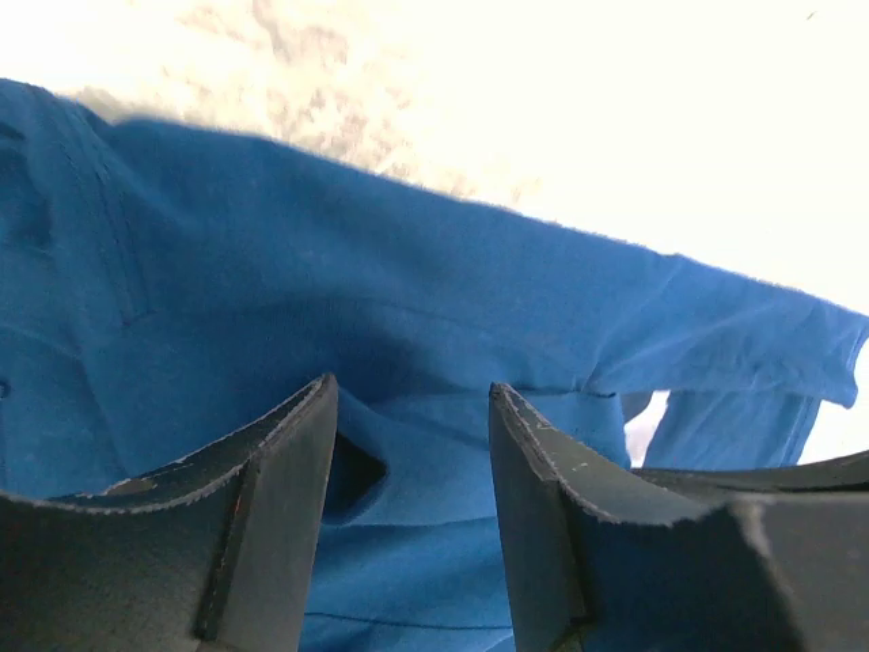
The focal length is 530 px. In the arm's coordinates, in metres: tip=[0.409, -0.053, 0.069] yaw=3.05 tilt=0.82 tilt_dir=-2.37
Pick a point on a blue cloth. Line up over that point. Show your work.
Blue cloth: at (192, 272)
Where the gripper would land: (340, 347)
Gap right in the picture ≈ -0.047 m
Gap up in the picture ≈ 0.034 m
Picture right, in the arm's axes = (cos(yaw), sin(yaw)) = (cos(3.05), sin(3.05)) = (-0.996, 0.091)
Picture up, in the arm's axes = (-sin(yaw), cos(yaw)) = (-0.091, -0.996)
Move = gap right * picture right + gap up * picture up = -0.047 * (-0.996, 0.091) + 0.034 * (-0.091, -0.996) = (0.044, -0.038) m
Target = tip + move = (0.409, -0.053) + (0.044, -0.038) = (0.453, -0.091) m
Distance to move = sqrt(0.044^2 + (-0.038)^2) = 0.058 m
Lined up before the move (within 0.02 m)? 0.058 >= 0.02, so no
